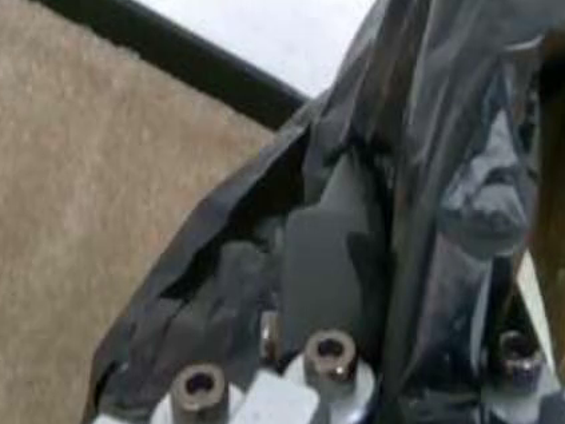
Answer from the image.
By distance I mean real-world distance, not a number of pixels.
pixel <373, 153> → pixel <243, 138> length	59.9 cm
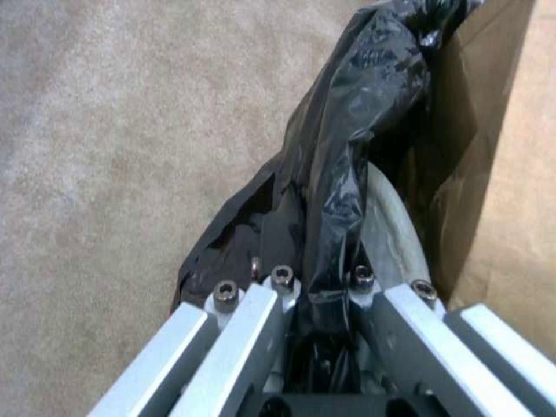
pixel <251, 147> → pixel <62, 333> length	43.1 cm
